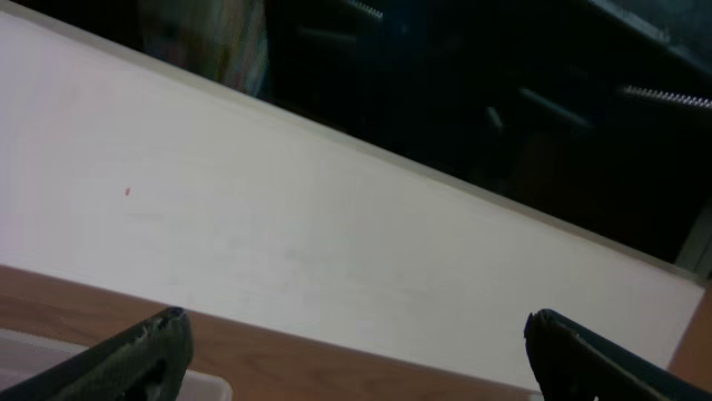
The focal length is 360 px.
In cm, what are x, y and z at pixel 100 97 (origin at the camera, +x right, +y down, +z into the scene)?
(-38.4, -15.4, 53.1)

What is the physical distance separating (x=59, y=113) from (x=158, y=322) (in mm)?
607

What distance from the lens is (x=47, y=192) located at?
0.538 m

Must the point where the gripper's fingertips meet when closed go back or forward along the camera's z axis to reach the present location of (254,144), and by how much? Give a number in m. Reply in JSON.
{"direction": "forward", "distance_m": 0.495}

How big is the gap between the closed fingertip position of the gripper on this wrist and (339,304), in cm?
60.4

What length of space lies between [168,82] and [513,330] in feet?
2.654

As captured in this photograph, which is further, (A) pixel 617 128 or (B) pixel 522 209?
(A) pixel 617 128

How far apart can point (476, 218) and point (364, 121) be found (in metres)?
0.287

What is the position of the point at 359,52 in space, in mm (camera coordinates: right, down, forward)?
(2, -270, 655)

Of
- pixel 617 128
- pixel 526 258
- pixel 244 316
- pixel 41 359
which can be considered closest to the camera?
pixel 41 359

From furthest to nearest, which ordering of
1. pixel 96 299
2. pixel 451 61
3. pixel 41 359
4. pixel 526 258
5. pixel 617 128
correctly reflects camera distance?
pixel 617 128 → pixel 526 258 → pixel 451 61 → pixel 96 299 → pixel 41 359

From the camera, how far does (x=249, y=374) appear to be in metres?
0.520

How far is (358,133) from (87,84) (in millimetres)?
428

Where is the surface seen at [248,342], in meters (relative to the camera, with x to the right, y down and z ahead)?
(-0.183, 0.234, 0.597)

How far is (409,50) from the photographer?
0.675 meters

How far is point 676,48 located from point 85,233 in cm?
122.3

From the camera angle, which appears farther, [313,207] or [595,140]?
[595,140]

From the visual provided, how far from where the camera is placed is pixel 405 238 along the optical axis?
68.1 centimetres

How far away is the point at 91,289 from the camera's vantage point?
57.0 cm

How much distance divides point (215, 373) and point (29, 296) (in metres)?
0.284

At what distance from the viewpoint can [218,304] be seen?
0.628 meters

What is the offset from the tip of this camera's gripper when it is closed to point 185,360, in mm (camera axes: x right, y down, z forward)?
(-46, 9, 1)

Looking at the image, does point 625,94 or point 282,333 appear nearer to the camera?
point 282,333

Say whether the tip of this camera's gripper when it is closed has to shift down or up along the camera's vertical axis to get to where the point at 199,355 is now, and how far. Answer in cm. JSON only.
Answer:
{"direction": "down", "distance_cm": 19.0}

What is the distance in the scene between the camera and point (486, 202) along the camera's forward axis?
0.706m

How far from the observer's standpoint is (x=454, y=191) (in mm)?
685

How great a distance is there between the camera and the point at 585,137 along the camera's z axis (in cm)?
78.8
